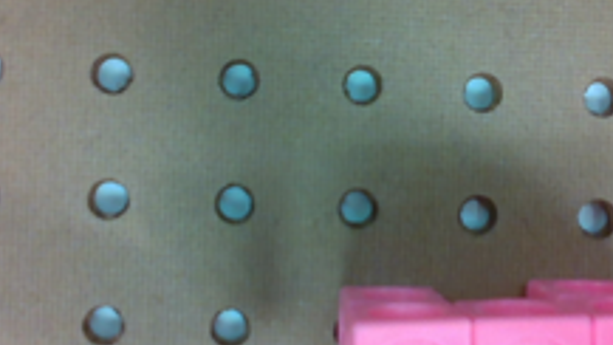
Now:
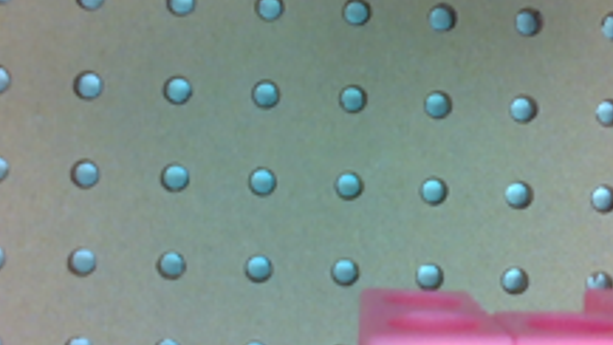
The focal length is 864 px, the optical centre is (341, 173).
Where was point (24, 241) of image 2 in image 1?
out of view
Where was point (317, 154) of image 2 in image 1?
[313, 163]
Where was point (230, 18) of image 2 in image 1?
out of view
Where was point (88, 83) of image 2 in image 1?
out of view
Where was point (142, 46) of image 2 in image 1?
[60, 11]
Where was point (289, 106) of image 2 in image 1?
[272, 95]
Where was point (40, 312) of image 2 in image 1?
out of view
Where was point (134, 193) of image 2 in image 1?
[50, 222]
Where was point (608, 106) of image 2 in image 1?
out of view
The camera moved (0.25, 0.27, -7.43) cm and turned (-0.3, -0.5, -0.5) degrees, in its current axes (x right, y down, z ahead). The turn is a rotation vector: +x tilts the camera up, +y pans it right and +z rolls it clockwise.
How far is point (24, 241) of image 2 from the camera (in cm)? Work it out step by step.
In image 1: out of view, so can't triangulate
Depth ≈ 24.9 cm
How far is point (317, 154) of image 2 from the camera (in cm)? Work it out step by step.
In image 1: (313, 163)
Lens distortion: small
Corrected for the turn = (313, 163) rotated by (0.3, 0.5, 0.5) degrees = (321, 158)
Disparity in x = 321 - 317 = 4 px, too small to triangulate
Depth ≈ 25.2 cm
